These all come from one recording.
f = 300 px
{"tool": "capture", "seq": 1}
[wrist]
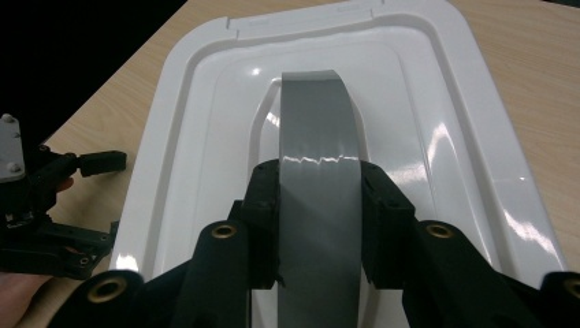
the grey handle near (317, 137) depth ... 0.09 meters
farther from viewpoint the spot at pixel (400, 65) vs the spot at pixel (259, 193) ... The spot at pixel (400, 65)
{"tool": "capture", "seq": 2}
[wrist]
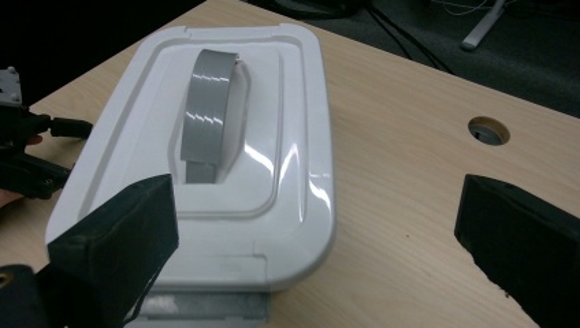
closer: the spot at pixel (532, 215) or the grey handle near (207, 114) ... The spot at pixel (532, 215)
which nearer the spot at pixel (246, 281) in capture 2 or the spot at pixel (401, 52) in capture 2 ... The spot at pixel (246, 281) in capture 2
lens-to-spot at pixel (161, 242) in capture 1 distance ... 0.12 meters
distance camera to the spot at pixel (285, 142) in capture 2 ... 0.20 meters
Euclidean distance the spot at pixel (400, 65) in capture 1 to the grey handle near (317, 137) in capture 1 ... 0.08 meters
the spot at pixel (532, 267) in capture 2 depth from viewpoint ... 0.07 meters
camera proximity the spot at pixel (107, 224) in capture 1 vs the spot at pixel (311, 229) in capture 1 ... The spot at pixel (311, 229) in capture 1
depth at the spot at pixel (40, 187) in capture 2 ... 0.28 meters
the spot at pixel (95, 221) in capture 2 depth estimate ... 0.06 meters
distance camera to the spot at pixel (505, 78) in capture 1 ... 0.28 meters
